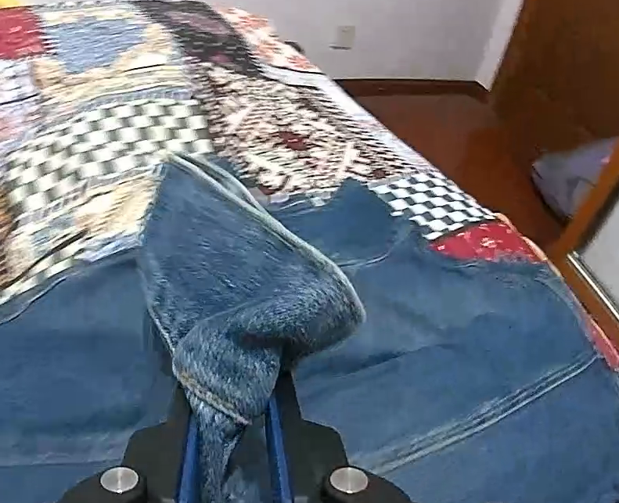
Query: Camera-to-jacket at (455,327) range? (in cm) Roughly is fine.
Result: 35cm
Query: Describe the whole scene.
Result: A blue denim garment is spread on a bed with a colorful patchwork-patterned cover, and a black gripper with blue inner edges holds a folded piece of it. Behind the bed are a pale wall with an outlet and a reddish-brown floor. On the right there is brown woodwork, with a greyish bundle near the floor.
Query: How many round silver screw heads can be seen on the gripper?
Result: There are two round silver screw heads on the gripper.
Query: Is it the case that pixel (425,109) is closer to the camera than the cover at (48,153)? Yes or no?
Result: no
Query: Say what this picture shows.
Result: A gripper is pinching part of a blue denim garment that lies on a bed with a patchwork-patterned cover.
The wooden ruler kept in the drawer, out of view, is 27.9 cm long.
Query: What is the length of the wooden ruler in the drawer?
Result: The wooden ruler is 27.9 cm long.
